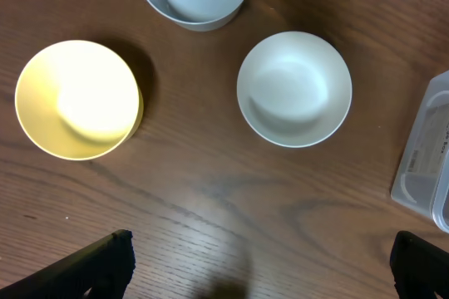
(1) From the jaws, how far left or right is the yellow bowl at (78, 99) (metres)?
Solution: Just about 0.205 metres left.
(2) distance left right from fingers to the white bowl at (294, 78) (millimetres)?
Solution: From here, 43 millimetres right.
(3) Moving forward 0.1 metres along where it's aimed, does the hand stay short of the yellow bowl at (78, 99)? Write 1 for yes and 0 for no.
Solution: 1
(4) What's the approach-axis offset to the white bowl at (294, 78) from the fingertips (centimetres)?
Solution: Still 25.5 centimetres.
